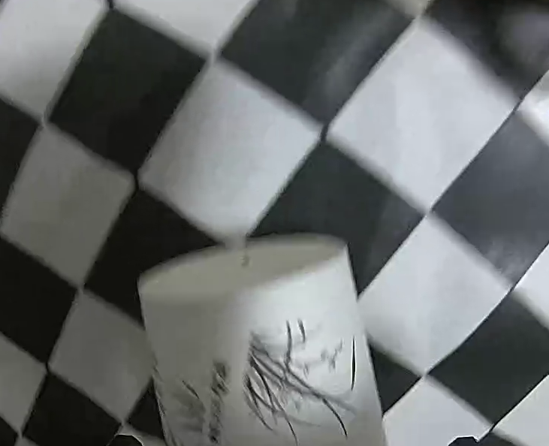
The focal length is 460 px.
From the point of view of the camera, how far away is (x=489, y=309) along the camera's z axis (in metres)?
0.142

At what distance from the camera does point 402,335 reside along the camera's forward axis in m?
0.147

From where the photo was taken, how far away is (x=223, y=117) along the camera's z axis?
13.4cm

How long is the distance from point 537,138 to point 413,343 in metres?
0.079

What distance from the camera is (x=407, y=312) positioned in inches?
5.69

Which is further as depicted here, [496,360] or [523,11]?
[496,360]

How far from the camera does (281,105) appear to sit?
0.433ft

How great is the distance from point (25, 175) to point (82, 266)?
0.038 m

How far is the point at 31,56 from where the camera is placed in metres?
0.132

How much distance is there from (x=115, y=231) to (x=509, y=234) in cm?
12.6

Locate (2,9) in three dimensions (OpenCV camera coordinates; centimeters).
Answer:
(-9.2, -7.9, 12.8)

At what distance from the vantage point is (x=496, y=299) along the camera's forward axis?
14.1 centimetres

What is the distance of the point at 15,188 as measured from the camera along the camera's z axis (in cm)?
14.4

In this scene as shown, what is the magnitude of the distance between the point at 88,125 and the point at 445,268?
12.1 centimetres

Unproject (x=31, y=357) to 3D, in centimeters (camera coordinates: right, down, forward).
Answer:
(-9.7, 4.9, 16.1)

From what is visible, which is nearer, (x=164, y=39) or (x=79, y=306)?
(x=164, y=39)

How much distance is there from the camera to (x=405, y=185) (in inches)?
5.31

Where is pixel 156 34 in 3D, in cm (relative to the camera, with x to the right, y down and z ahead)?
(-3.5, -5.8, 12.9)

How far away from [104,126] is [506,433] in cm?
18.4

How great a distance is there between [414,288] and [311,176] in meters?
0.048
